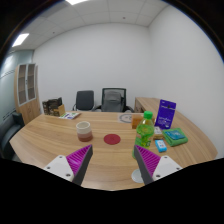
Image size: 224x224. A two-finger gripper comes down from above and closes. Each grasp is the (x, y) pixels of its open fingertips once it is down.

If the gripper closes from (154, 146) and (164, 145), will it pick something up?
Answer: Yes

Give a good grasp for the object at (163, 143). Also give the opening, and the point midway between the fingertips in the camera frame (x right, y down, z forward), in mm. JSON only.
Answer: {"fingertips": [[153, 146], [166, 146]], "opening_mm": 80, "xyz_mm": [236, 175, 360]}

